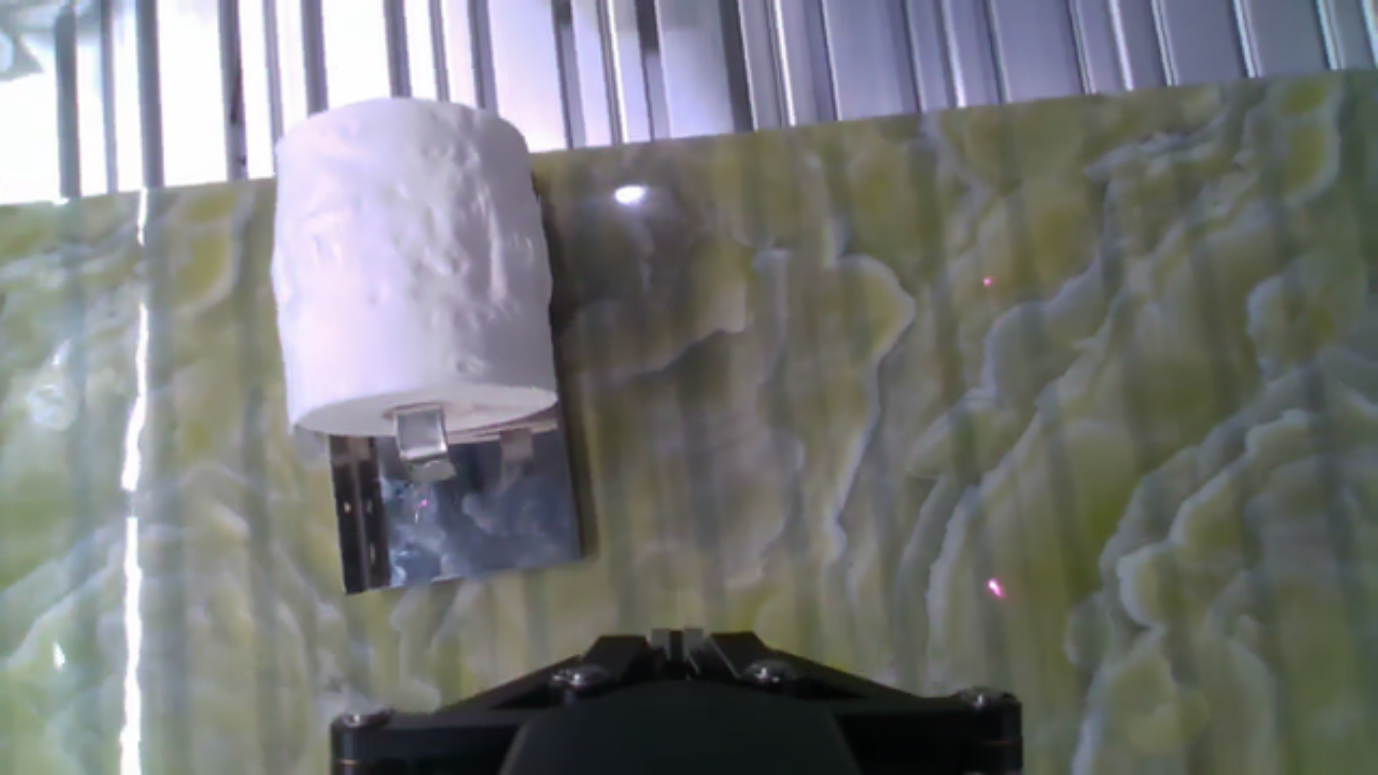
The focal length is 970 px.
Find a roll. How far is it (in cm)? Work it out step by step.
Location: (410, 246)
Edges: (401, 101), (418, 404)
Size in pixels = sqrt((418 - 401)^2 + (404 - 101)^2) = 303 px
Real size ≈ 10.7 cm
Depth = focal length * real size / size in pixels = 970 * 10.7 / 303 = 34.3 cm
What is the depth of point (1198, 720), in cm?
41.9
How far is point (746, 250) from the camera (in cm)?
44.8
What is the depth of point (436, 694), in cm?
42.5
